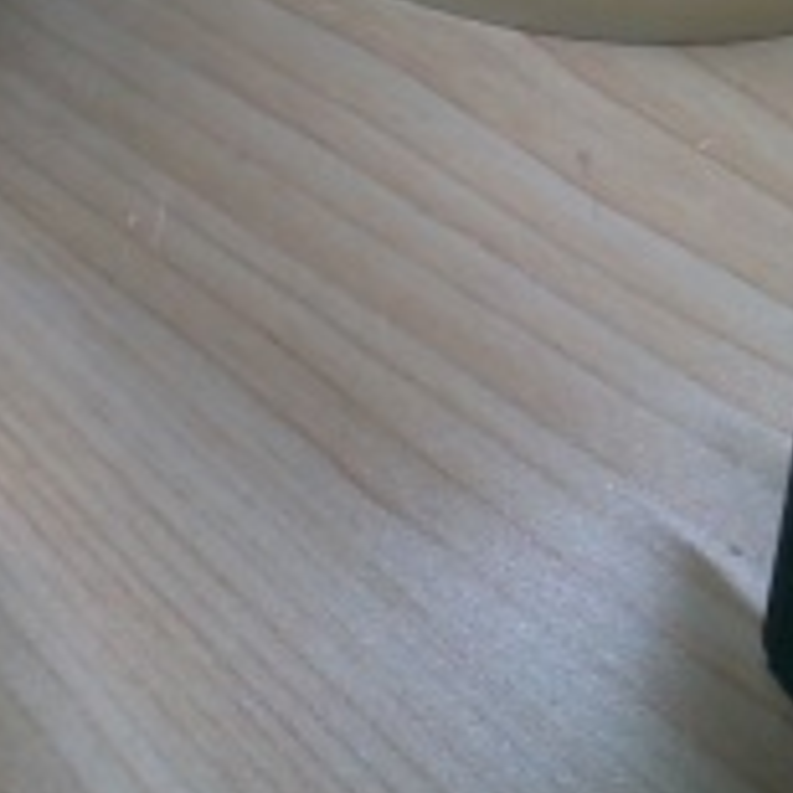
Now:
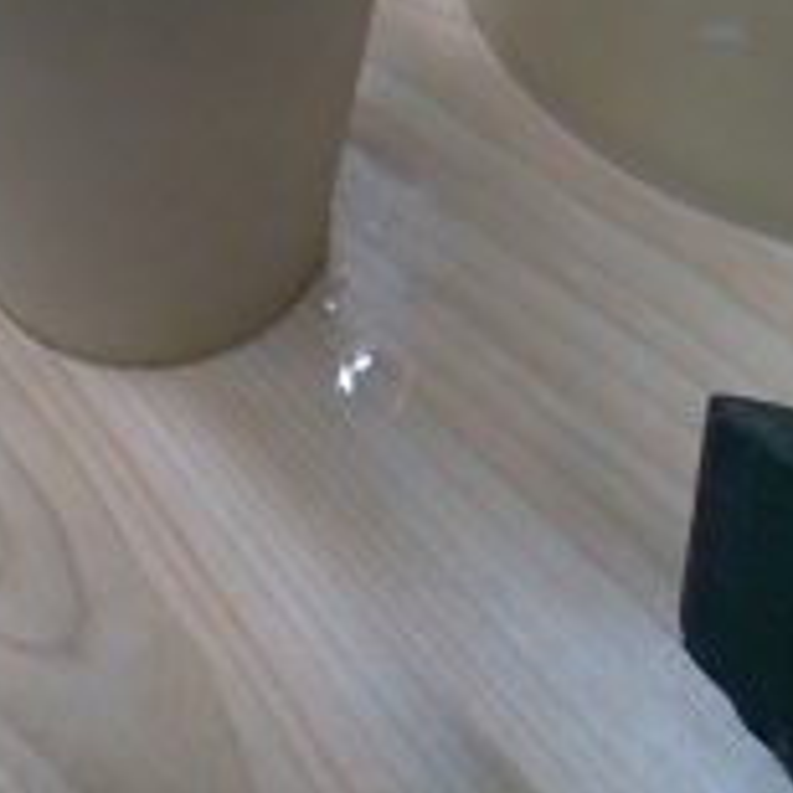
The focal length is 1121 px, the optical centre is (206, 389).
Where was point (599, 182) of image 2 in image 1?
out of view
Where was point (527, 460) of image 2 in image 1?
[191, 298]
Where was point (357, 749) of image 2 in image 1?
out of view
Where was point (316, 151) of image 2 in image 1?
out of view
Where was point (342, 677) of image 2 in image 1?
out of view
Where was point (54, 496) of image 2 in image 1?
out of view
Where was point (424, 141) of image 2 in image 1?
out of view
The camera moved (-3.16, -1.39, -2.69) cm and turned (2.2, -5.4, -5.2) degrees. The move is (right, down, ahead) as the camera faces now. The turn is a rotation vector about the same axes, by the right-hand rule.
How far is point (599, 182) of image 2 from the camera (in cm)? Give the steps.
In image 1: out of view, so can't triangulate
Depth ≈ 16.8 cm
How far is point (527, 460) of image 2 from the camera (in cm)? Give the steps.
In image 1: (191, 298)
Lens distortion: small
Corrected for the turn = (191, 298) rotated by (-2.2, 5.4, 5.2) degrees = (303, 345)
Parallax in x = 303 − 527 = -224 px
Pixels from centre = 303 − 206 = 97 px
Depth = (focal length × move right − pixels from centre × move ahead) ÷ parallax = (1121 × (-3.16) − 97 × (-2.69)) ÷ (-224) = (-3542.36 − (-260.93)) ÷ (-224) = -3281.43 ÷ (-224) = 14.6 cm
